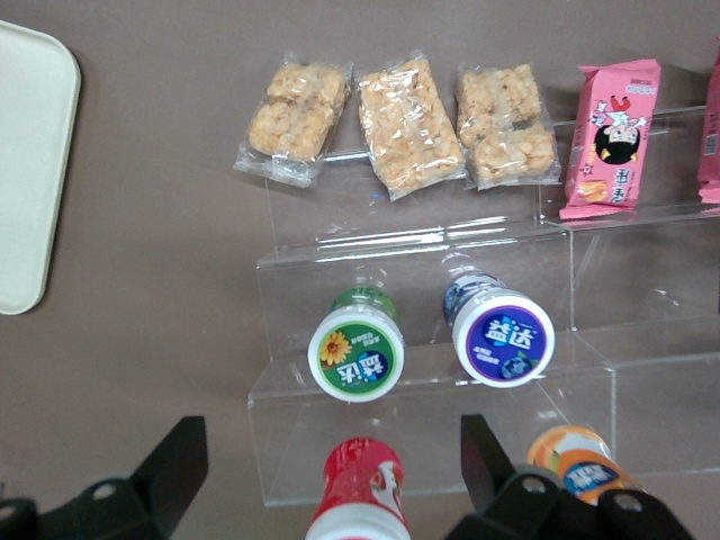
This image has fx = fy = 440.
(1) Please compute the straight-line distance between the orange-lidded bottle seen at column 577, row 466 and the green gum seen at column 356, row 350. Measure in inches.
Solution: Approximately 5.4 inches.
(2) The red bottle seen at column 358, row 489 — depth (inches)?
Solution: Approximately 9.1 inches.
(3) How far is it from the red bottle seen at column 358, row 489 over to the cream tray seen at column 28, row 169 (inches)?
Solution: Approximately 16.7 inches.
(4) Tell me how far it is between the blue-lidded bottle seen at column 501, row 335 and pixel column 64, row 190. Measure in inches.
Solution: Approximately 16.5 inches.
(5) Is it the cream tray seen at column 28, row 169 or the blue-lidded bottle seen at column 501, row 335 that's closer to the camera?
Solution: The blue-lidded bottle.
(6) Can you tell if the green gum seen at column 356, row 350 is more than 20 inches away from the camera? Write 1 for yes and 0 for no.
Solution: 0
